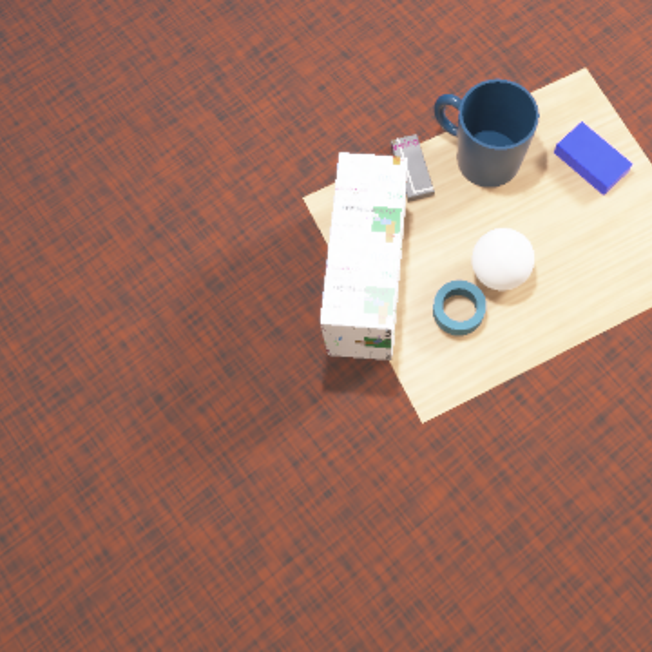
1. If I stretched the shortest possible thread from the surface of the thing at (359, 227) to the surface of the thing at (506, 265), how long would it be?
66 mm
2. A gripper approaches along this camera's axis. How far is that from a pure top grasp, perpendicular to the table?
18 deg
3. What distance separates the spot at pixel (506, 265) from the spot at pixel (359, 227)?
137 mm
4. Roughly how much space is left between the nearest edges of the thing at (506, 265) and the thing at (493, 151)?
57 mm
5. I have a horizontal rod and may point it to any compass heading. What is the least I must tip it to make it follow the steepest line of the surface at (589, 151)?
0 deg
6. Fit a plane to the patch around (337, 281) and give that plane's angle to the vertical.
90 deg
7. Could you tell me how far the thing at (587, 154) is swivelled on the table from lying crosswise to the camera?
47 deg
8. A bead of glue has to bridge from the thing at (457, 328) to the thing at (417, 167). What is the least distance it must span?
96 mm
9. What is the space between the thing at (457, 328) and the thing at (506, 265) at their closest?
6 mm
